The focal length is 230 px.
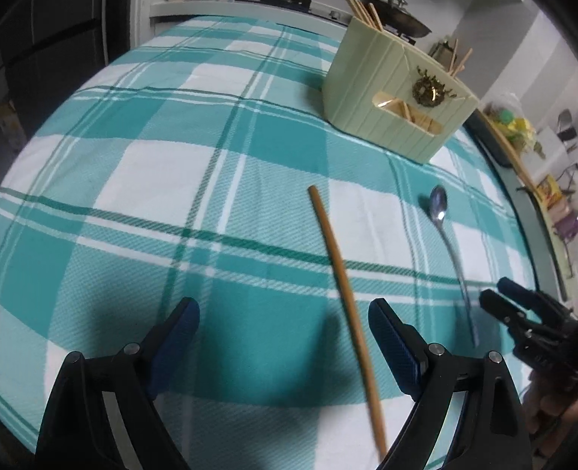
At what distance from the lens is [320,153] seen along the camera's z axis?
207 millimetres

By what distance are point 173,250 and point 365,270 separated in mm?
130

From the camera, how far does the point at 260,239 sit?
149 millimetres

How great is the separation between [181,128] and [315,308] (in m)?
0.18

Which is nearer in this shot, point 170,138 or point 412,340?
point 412,340

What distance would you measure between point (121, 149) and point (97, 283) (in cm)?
11.5

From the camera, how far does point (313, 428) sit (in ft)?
0.33

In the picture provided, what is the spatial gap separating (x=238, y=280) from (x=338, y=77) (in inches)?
9.09

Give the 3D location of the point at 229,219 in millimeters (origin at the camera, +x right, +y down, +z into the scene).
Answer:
(-39, -10, 150)

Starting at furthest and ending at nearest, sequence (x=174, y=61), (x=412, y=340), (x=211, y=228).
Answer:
(x=174, y=61), (x=211, y=228), (x=412, y=340)

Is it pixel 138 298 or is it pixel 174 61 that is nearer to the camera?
pixel 138 298

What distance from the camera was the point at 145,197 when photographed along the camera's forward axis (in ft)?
0.46

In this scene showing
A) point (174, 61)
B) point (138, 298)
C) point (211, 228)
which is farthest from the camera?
point (174, 61)

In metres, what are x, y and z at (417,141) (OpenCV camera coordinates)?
(0.154, -0.111, 0.231)

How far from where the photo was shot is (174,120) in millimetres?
180

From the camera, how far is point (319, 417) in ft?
0.34

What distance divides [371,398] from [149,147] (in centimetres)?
25.1

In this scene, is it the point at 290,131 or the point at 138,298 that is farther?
the point at 290,131

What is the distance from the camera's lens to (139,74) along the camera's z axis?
0.21 metres

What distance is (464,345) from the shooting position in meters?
0.15

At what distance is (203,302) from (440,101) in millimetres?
278

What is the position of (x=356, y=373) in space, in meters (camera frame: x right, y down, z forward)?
(0.043, 0.086, 0.123)

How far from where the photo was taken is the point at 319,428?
100 mm
